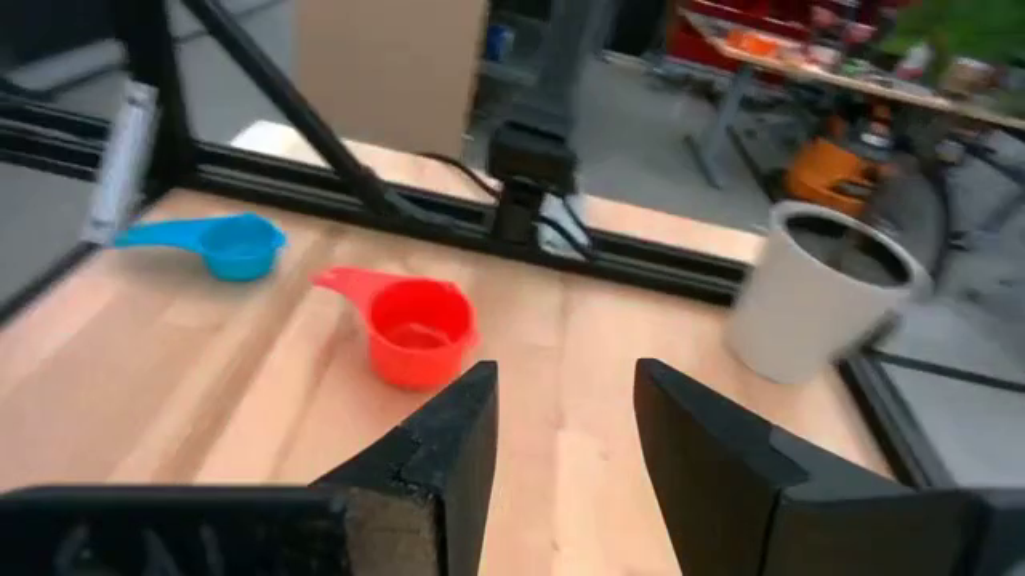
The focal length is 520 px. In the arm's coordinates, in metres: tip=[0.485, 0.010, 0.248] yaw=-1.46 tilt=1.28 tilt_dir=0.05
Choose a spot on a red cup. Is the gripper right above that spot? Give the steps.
Red cup: pixel (414, 309)
Where the gripper would land: below the image
Error right in the image ≈ -0.056 m
Error up in the image ≈ 0.267 m
Image right, in the arm's axes = (cos(yaw), sin(yaw)) = (cos(-1.46), sin(-1.46)) = (0.111, -0.994)
Image up, in the arm's axes = (-sin(yaw), cos(yaw)) = (0.994, 0.111)
Move = error right × image right + error up × image up = -0.056 × (0.111, -0.994) + 0.267 × (0.994, 0.111) = (0.259, 0.085) m
Target = tip + move = (0.485, 0.010) + (0.259, 0.085) = (0.744, 0.095) m
Length of the move = √(0.259² + 0.085²) = 0.273 m
Lined up (within 0.02 m)? 0.273 ≥ 0.02, so no
